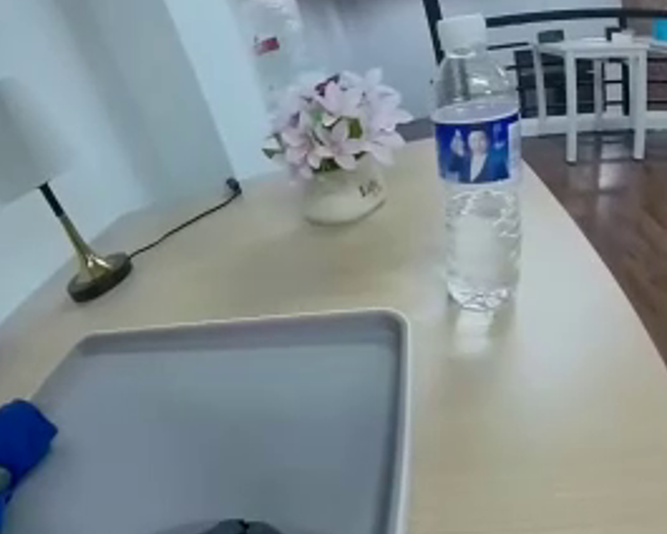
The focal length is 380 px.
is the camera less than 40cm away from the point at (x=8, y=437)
yes

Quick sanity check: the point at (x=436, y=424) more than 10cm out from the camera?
yes

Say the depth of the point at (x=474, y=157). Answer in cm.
27.2cm

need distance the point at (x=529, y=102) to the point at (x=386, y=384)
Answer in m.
4.141m

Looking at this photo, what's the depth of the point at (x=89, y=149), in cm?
97.7cm

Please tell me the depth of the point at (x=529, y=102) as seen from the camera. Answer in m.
3.558m

